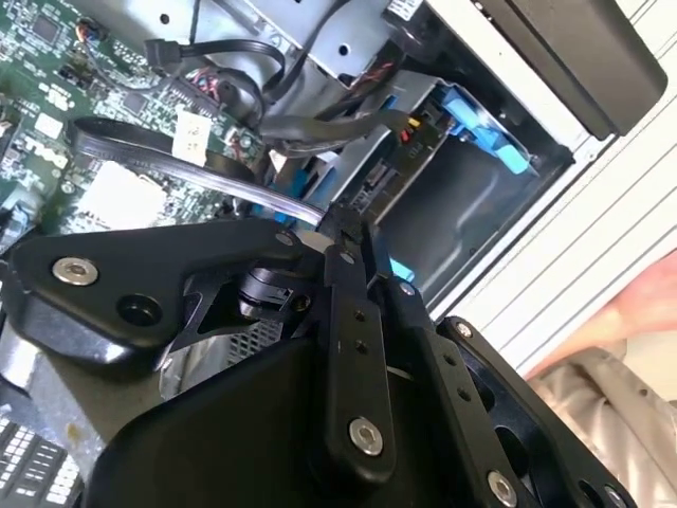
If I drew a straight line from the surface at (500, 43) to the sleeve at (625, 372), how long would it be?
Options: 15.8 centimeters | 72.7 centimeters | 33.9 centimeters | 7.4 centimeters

72.7 centimeters

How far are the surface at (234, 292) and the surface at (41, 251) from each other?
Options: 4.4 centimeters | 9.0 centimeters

4.4 centimeters

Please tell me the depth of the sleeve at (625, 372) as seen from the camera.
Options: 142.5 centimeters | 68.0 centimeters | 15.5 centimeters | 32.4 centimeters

68.0 centimeters

